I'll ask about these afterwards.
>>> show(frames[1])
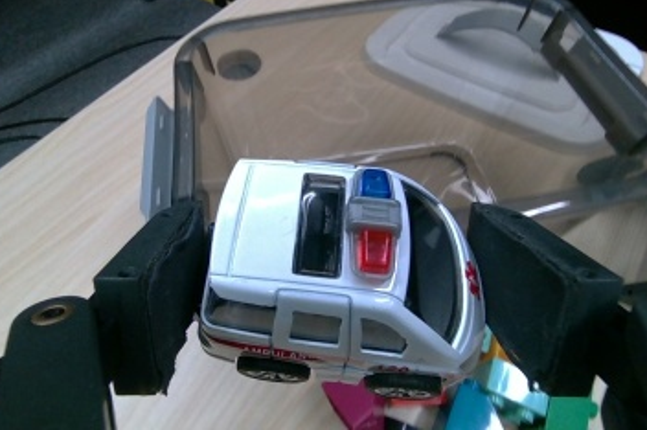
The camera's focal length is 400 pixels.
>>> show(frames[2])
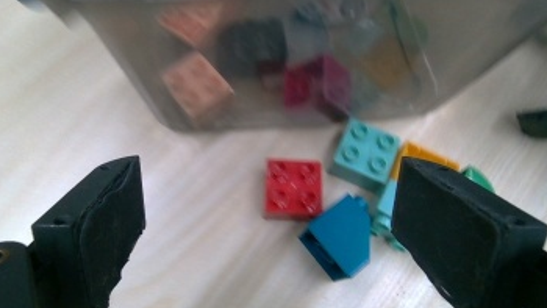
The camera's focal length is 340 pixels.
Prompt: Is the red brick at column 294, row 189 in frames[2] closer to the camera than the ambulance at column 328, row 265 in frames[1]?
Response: No.

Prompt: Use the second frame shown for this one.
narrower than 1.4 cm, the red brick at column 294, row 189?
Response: No.

